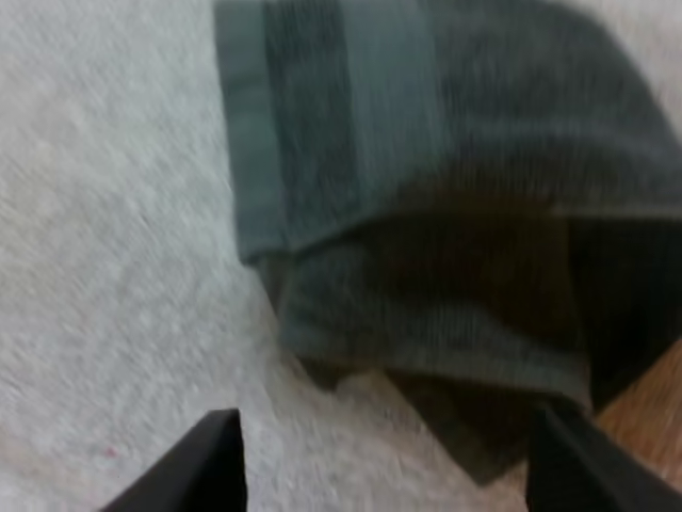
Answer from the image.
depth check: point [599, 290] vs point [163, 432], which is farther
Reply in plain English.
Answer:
Point [163, 432], by depth.
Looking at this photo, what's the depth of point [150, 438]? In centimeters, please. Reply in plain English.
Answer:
Estimated at 24.0 centimetres.
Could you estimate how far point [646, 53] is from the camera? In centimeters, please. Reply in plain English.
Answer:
Roughly 26.6 centimetres from the viewpoint.
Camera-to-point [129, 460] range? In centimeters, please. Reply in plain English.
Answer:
Estimated at 24.0 centimetres.
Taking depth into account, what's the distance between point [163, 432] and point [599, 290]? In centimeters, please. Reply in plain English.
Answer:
About 15.9 centimetres apart.
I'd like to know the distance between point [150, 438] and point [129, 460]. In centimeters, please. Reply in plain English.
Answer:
Estimated: 1.1 centimetres.
